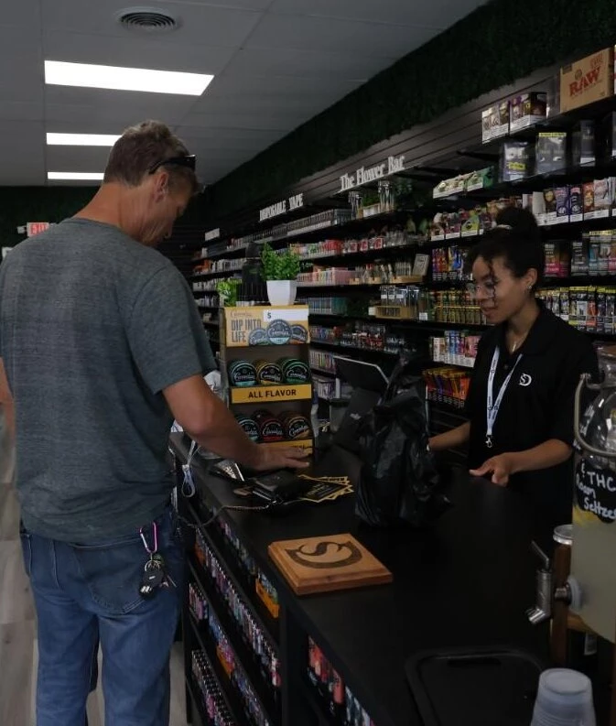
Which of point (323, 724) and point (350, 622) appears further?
point (323, 724)

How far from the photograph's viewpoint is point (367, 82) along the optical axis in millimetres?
6281

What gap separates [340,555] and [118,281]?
763 millimetres

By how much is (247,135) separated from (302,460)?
697 centimetres

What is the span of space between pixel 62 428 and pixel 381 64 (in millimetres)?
5131

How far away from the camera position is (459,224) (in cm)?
463

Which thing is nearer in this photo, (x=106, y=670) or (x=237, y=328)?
(x=106, y=670)

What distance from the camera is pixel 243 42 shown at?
5199mm

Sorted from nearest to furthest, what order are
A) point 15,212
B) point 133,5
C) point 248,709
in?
point 248,709, point 133,5, point 15,212

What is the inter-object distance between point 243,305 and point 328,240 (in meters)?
4.38

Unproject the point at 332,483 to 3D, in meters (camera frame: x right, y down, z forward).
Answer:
(0.07, 0.35, 2.04)

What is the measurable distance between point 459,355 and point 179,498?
2543 millimetres

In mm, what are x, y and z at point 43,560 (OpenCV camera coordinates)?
(-649, 485, 1706)

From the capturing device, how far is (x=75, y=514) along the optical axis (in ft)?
5.26

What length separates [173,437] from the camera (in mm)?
2951

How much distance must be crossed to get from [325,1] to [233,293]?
268 centimetres

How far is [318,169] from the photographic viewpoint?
7.61 metres

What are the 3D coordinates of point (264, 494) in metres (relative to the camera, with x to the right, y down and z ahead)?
(-0.12, 0.36, 1.89)

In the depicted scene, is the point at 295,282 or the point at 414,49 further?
the point at 414,49

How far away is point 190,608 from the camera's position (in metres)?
2.93

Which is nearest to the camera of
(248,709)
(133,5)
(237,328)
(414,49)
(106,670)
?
(106,670)

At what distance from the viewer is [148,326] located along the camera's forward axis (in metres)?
1.54

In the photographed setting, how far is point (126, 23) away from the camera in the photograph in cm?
478
